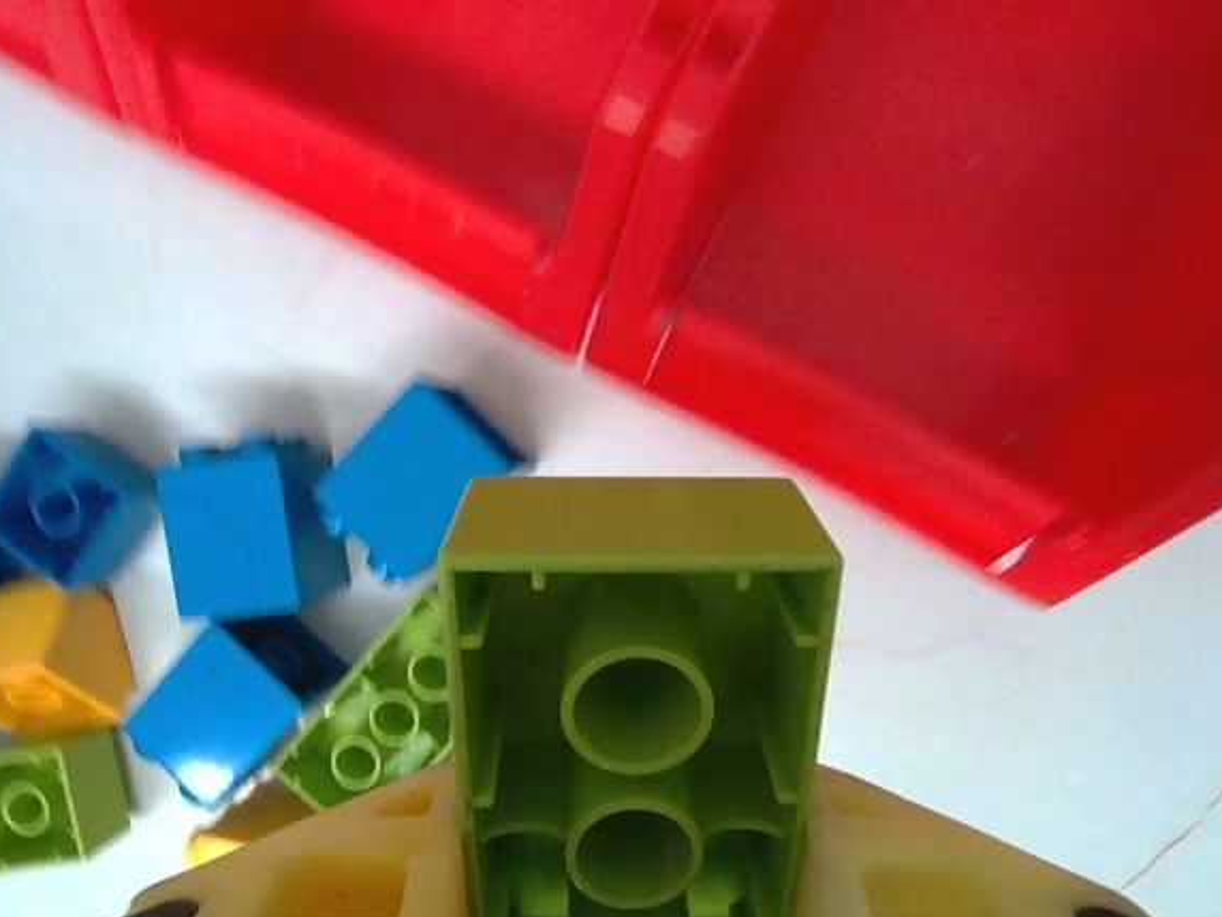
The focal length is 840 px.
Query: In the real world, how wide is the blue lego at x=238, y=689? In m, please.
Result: about 0.032 m
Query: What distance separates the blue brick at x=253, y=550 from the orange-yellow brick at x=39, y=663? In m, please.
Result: about 0.065 m
